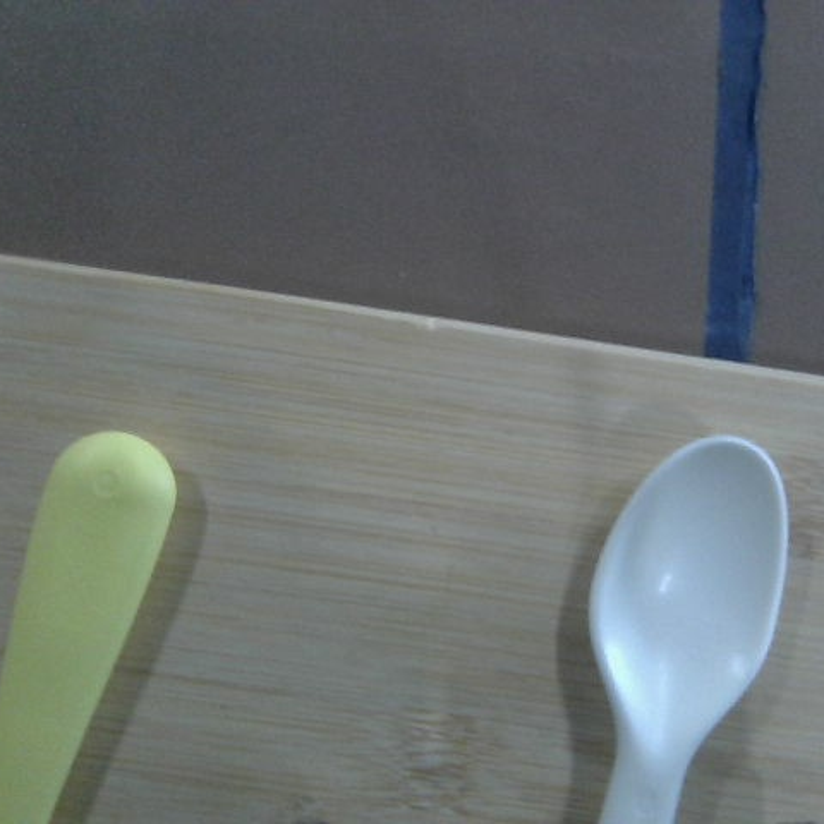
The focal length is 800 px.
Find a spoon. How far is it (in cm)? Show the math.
Position in the image: (690, 567)
Edge pixels: (689, 445), (689, 764)
Size in pixels = 764 - 445 = 319 px
True size ≈ 5.8 cm
Depth = focal length · true size / size in pixels = 800 · 5.8 / 319 = 14.5 cm
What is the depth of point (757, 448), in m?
0.148
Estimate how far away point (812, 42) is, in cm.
16.7
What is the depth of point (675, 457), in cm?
14.6
